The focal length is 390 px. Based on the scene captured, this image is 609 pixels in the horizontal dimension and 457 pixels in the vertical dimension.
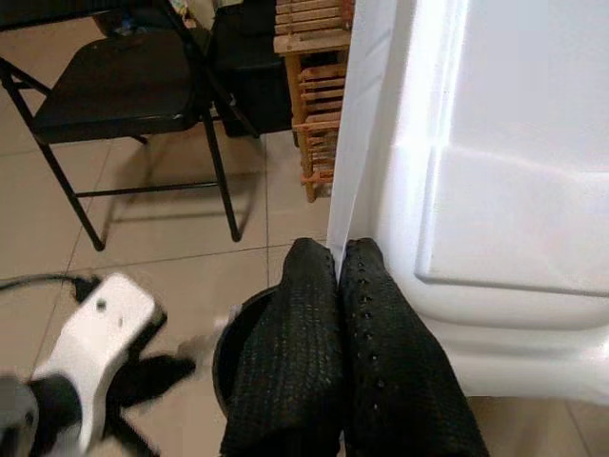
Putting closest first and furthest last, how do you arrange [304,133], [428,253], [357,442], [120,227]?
[357,442]
[428,253]
[304,133]
[120,227]

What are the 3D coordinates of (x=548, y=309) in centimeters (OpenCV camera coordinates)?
(6.6, 2.3, 10.3)

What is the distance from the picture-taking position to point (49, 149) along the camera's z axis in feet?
2.807

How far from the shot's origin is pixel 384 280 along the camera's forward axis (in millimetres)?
74

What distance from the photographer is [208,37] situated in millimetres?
913

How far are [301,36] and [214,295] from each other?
0.574 m

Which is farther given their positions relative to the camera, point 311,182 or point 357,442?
point 311,182

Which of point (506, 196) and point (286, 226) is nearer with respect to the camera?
point (506, 196)

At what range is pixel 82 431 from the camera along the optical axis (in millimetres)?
223

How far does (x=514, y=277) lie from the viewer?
100mm

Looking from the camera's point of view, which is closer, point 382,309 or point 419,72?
point 382,309

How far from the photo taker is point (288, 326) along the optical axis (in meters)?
0.064

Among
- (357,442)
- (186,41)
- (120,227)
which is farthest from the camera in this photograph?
(120,227)

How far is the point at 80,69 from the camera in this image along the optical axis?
0.890 m

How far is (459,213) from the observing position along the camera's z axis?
10.0 cm

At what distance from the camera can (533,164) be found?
104 mm

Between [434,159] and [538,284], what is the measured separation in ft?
0.141

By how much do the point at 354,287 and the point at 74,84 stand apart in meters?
0.997

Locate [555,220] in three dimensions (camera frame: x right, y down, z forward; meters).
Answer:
(0.068, -0.001, 0.103)

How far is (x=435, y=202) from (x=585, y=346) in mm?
69

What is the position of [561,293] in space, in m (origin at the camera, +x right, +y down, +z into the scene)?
(0.069, 0.019, 0.102)

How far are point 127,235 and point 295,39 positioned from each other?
2.183 ft

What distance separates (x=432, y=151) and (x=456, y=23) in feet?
0.115
